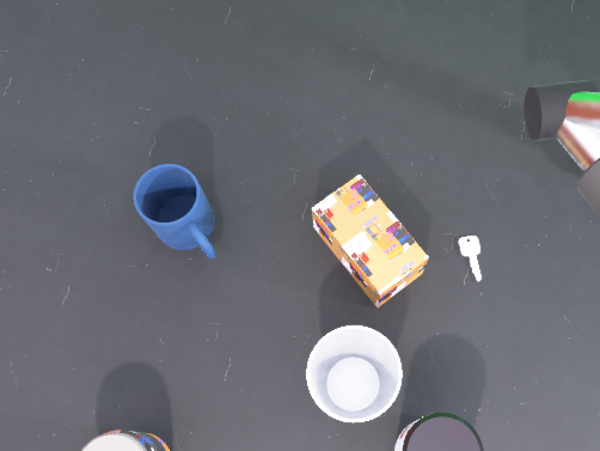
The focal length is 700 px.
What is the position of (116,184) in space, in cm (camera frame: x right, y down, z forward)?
(-21.2, -4.7, 83.2)

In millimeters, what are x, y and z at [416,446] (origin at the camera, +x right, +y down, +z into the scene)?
(104, 197, 613)

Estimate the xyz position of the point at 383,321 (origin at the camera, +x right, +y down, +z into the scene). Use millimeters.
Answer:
(92, 106, 761)

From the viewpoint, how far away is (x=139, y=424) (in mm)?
744

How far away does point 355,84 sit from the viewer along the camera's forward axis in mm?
857

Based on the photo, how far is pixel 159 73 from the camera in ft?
2.88

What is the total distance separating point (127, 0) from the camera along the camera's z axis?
914mm

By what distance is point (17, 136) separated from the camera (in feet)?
2.82

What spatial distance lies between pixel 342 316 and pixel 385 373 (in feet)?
0.30

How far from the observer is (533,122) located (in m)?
0.65

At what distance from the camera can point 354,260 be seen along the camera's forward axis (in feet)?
2.34

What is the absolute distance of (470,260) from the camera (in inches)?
30.46

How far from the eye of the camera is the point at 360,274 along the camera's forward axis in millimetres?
729
